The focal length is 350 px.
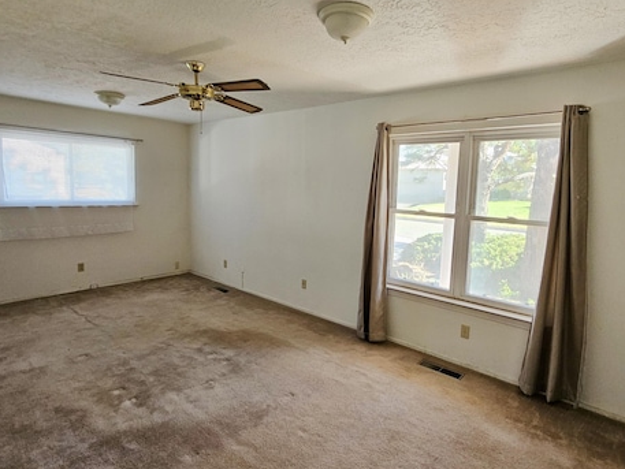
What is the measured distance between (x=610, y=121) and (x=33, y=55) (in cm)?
412

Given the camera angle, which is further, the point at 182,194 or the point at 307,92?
the point at 182,194

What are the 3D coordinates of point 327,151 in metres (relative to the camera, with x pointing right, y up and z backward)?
(0.18, 0.94, -3.88)

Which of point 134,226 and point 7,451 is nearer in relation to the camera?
point 7,451

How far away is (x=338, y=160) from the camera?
12.4 feet

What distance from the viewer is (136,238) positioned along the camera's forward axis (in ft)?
17.7

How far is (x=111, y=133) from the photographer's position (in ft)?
16.2

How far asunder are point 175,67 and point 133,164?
2.89 meters

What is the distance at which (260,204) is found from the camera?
4.74 metres

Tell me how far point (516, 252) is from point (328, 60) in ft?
6.89

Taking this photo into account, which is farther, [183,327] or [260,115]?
[260,115]

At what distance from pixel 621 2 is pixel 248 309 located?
411 centimetres

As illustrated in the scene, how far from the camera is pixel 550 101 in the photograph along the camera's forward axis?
95.9 inches

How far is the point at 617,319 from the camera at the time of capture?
2.28m

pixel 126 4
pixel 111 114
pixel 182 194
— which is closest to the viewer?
pixel 126 4

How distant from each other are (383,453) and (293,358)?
1233 mm

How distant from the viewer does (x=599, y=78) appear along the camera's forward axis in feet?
7.30

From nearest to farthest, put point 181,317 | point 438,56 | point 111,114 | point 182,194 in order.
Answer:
point 438,56, point 181,317, point 111,114, point 182,194

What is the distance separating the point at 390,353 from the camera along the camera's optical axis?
3.28 metres

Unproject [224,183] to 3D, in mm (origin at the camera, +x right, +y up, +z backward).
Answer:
(-1263, 762, -5220)

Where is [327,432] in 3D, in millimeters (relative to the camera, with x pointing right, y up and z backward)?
(104, -1208, -2228)

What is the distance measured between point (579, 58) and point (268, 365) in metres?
3.21

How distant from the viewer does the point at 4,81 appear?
3439 millimetres
